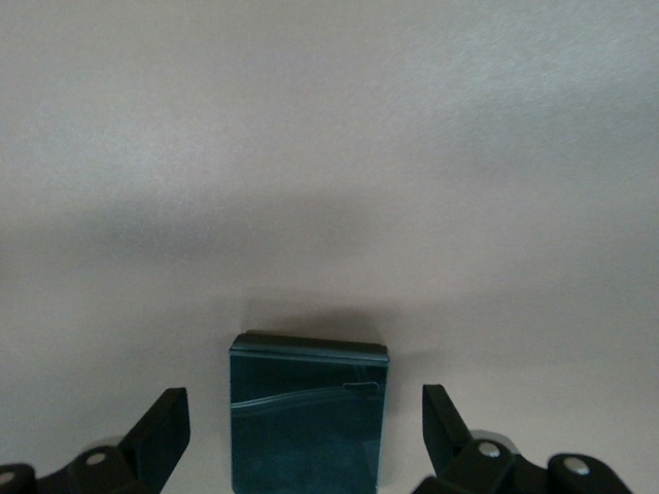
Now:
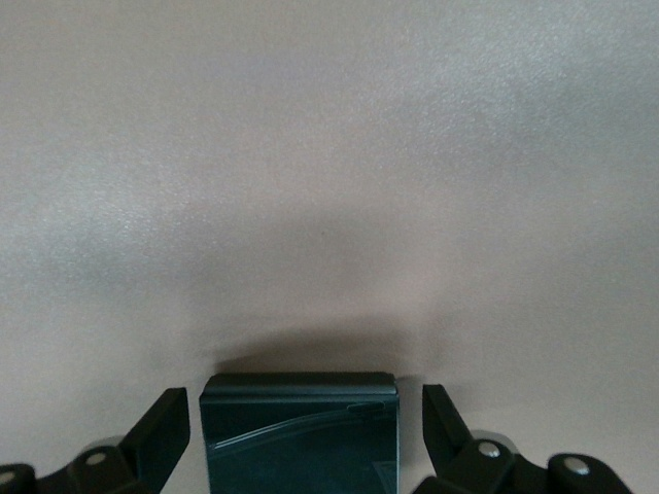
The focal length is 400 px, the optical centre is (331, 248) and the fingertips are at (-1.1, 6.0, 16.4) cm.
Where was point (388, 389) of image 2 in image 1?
[381, 357]
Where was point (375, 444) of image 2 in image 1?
[366, 422]
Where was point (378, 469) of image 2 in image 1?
[367, 449]
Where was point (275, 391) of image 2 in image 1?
[290, 353]
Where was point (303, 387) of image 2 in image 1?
[314, 350]
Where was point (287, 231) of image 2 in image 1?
[309, 219]
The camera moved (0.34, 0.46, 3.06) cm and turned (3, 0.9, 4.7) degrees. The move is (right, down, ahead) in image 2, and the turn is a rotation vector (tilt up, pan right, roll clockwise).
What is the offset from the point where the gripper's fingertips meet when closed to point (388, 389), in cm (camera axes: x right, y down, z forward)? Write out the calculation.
Same point in image 1: (381, 357)
Lens distortion: small
Without the rotation = (381, 357) rotated by (-3, -0.9, -4.7) degrees = (385, 375)
Parallax in y = 375 - 389 = -14 px
Pixels from centre = 375 - 248 = 127 px
Depth = (focal length * move down - pixels from centre * move ahead) / parallax = (400 * 0.46 - 127 * 3.06) / (-14) = (184 - 388.62) / (-14) = -204.62 / (-14) = 14.6 cm
Right of the camera = (x - centre x) * depth / focal length = (388 - 331) * 14.6 / 400 = 2.1 cm
Down from the camera = (y - centre y) * depth / focal length = (389 - 248) * 14.6 / 400 = 5.1 cm
Offset = (right, down, depth) - fingertips = (2.1, 5.1, 14.6) - (-1.1, 6.0, 16.4) = (3.2, -0.9, -1.8) cm
Between the fingers? maybe
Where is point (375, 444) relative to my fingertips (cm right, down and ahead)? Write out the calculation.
Same point in image 1: (366, 422)
Lens distortion: small
Without the rotation = (366, 422) rotated by (-3, -0.9, -4.7) degrees = (376, 444)
Parallax in x = 376 - 375 = 1 px, too small to triangulate
Estimated depth ~ 14.5 cm
Right of the camera = (x - centre x) * depth / focal length = (375 - 331) * 14.5 / 400 = 1.6 cm
Down from the camera = (y - centre y) * depth / focal length = (444 - 248) * 14.5 / 400 = 7.1 cm
Offset = (right, down, depth) - fingertips = (1.6, 7.1, 14.5) - (-1.1, 6.0, 16.4) = (2.7, 1.1, -1.9) cm
Between the fingers? maybe
